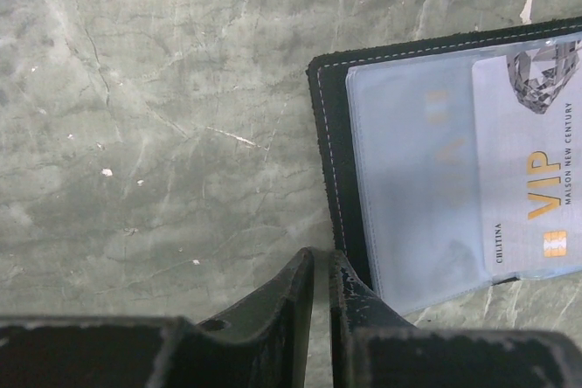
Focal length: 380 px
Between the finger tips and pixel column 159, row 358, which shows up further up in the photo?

the finger tips

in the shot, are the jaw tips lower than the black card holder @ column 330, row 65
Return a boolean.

true

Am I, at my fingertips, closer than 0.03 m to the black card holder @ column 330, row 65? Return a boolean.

false

